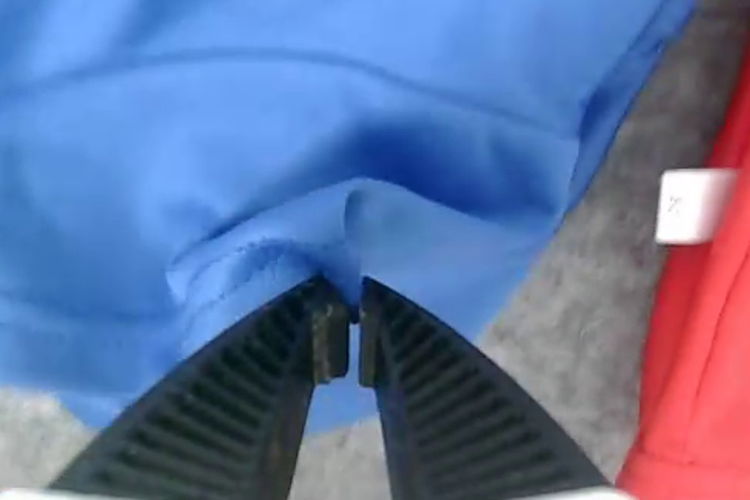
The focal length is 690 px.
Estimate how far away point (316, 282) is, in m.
0.13
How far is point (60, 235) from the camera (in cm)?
15.0
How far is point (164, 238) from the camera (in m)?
0.15
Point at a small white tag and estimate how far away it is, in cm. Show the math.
Position in the image: (692, 206)
Endpoints: (696, 169), (696, 244)
Size in pixels = 244 - 169 = 75 px
Physical size ≈ 1.6 cm
Depth = focal length * physical size / size in pixels = 690 * 1.6 / 75 = 14.7 cm
